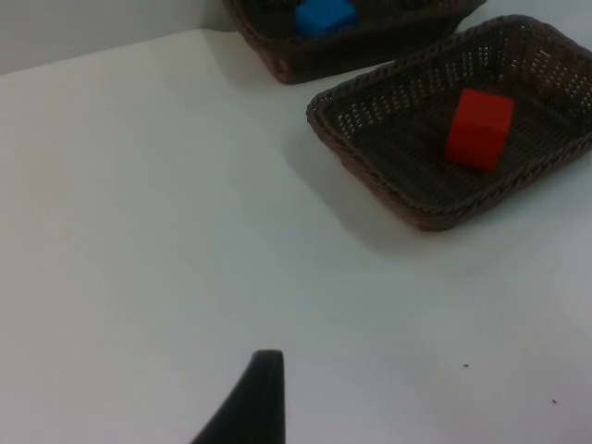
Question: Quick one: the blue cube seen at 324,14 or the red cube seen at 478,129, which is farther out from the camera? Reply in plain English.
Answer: The blue cube sits farther back.

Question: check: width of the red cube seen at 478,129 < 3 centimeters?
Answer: nope

